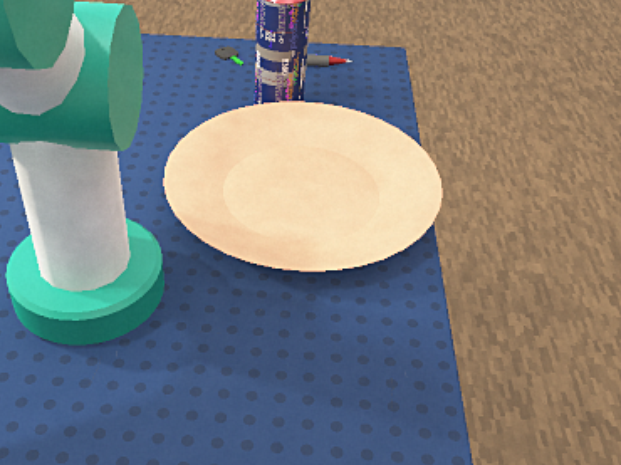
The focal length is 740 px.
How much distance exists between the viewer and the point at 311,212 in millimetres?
663

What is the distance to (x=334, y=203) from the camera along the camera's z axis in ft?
2.214

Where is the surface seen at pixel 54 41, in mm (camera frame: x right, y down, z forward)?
(-112, -84, 316)

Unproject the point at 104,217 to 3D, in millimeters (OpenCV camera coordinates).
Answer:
(-142, -11, 499)

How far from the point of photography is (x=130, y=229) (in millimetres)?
584

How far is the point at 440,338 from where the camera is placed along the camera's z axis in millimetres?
568

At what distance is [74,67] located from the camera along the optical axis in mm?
397

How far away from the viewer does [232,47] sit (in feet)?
2.920

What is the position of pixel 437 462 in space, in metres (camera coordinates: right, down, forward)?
(0.082, 0.149, 0.487)

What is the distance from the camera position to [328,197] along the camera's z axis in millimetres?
681

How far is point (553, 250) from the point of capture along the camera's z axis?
5.610 ft

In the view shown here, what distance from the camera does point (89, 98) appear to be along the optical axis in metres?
0.411
